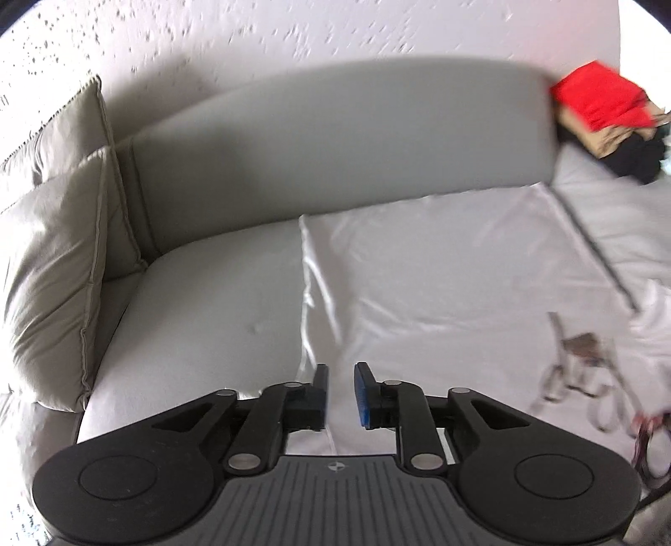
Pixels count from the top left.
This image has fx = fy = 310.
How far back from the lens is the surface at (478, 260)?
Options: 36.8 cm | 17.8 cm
36.8 cm
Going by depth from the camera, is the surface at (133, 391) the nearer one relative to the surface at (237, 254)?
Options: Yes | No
Yes
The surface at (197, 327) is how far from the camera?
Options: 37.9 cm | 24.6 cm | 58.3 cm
37.9 cm
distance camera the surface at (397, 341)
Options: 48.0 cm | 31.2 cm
31.2 cm
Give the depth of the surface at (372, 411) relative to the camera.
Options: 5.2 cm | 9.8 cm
9.8 cm
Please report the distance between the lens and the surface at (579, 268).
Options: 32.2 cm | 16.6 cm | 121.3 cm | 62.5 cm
32.2 cm
